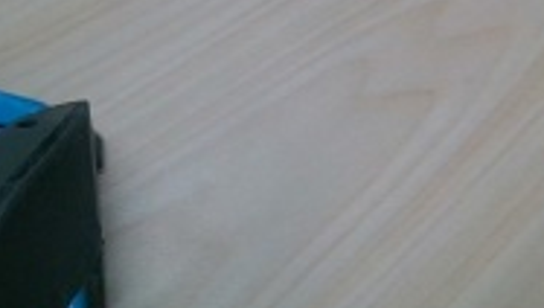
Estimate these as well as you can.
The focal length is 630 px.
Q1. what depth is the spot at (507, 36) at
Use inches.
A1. 8 in

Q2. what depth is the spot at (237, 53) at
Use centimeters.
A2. 20 cm

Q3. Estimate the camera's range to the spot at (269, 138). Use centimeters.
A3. 19 cm

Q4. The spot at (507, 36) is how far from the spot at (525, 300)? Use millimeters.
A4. 89 mm

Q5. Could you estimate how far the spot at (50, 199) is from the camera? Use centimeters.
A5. 8 cm

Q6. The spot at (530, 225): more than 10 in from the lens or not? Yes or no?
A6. no

